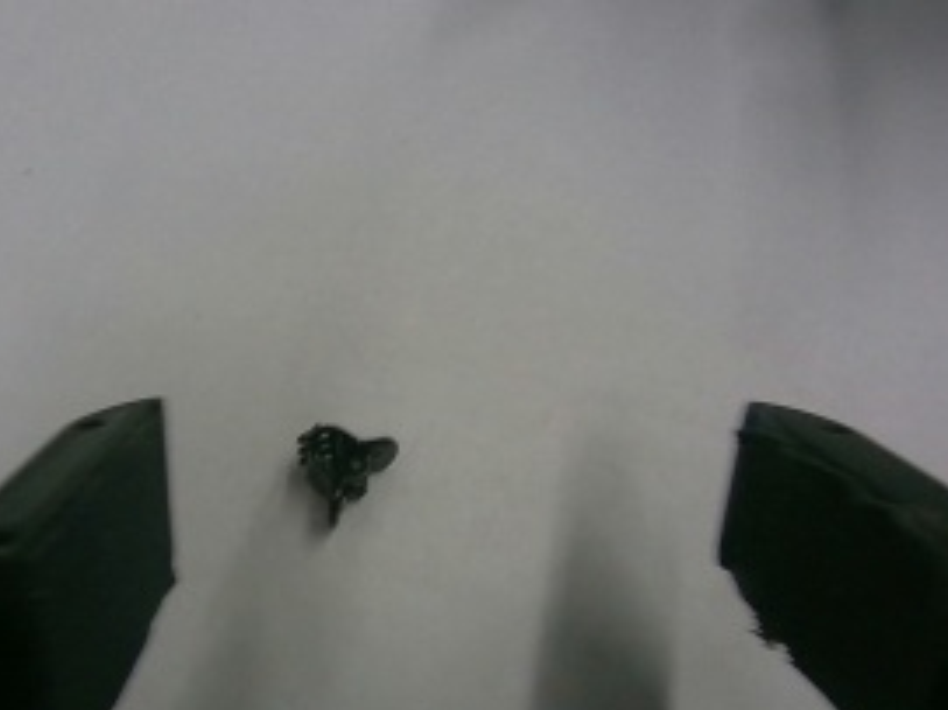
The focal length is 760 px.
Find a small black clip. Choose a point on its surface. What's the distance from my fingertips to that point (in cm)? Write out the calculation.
Where the fingertips would meet: pixel (442, 470), depth ≈ 11.4 cm
Small black clip: pixel (344, 459), depth ≈ 12.0 cm
Forward = object depth − fingertip depth = 12.0 − 11.4 = 0.6 cm
Right of the fingertips ≈ -1.5 cm
Down from the fingertips ≈ -0.1 cm
Distance = √(forward² + right² + down²) = √(0.6² + (-1.5)² + (-0.1)²) = 1.6 cm
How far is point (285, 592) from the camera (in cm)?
11.7
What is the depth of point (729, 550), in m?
0.094
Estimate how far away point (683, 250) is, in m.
0.156
